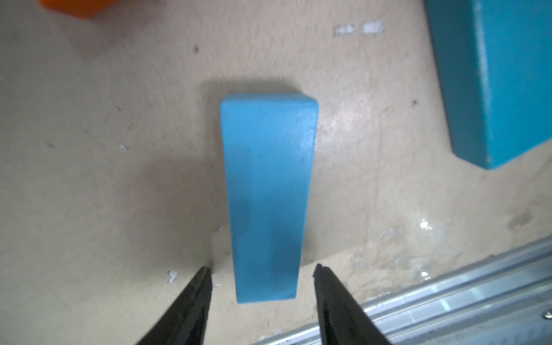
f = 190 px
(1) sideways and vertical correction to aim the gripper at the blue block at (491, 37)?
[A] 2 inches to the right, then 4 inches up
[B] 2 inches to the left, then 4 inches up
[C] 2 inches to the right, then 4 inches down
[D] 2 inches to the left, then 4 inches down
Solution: [A] 2 inches to the right, then 4 inches up
